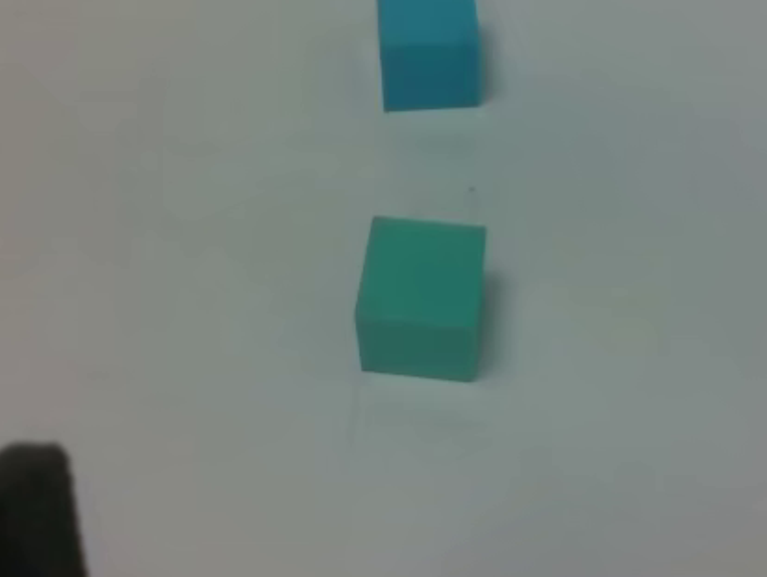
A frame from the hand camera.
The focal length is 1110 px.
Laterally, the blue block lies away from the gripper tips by 0.003 metres to the left.
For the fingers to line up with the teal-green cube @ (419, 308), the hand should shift 0.007 metres to the left.
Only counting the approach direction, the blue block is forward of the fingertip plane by 0.328 metres.
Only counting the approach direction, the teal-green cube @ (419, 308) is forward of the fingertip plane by 0.222 metres.
